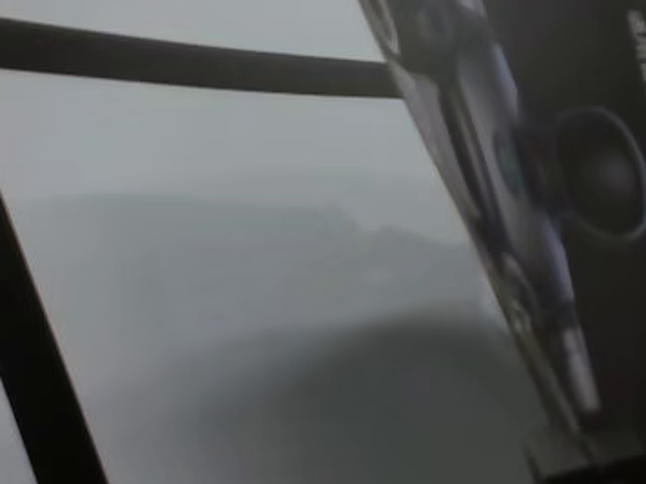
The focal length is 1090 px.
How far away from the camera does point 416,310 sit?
31.9cm

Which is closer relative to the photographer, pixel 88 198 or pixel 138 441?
pixel 138 441

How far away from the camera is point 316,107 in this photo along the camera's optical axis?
334mm

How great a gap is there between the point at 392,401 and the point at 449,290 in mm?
58

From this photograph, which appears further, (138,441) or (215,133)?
(215,133)

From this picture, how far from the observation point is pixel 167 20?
0.303 meters

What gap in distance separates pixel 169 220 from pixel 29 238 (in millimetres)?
41

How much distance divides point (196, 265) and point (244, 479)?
0.053 metres

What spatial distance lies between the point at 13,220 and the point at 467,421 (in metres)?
0.144

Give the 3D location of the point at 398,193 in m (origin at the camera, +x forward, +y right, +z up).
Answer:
(0.344, 0.024, 0.015)

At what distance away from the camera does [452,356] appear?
0.321 meters

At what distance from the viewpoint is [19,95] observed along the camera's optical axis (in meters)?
0.250

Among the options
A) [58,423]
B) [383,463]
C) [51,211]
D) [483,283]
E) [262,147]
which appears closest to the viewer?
[58,423]

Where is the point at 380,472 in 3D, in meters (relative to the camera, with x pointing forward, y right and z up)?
(0.273, 0.014, -0.058)

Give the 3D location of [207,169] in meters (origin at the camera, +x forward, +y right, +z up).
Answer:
(0.283, -0.030, 0.019)

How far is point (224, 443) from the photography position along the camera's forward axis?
0.792 ft

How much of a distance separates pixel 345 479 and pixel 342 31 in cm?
16.6

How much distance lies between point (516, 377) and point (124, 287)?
0.145m

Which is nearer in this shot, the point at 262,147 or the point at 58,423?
the point at 58,423

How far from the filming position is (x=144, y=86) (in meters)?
0.282

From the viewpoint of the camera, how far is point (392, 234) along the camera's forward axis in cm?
33.0

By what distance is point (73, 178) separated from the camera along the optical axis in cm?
24.9

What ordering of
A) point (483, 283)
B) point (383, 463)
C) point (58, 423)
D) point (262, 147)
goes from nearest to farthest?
point (58, 423) < point (383, 463) < point (262, 147) < point (483, 283)
